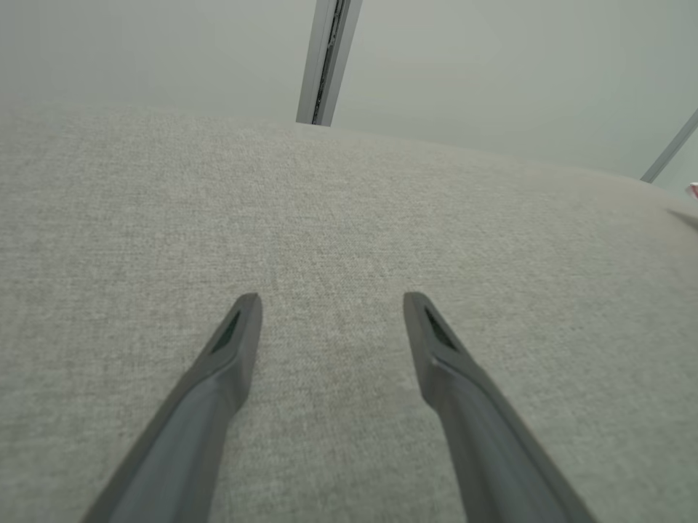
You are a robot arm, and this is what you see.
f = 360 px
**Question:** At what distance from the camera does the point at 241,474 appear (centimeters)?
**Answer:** 8.2 cm

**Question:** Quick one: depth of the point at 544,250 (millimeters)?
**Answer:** 210 mm

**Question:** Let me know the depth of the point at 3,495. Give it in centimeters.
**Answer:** 6.6 cm

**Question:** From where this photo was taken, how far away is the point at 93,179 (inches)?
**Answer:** 6.1 in

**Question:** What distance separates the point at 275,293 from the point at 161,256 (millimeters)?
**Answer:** 43 mm

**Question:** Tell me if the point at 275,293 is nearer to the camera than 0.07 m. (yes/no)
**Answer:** no

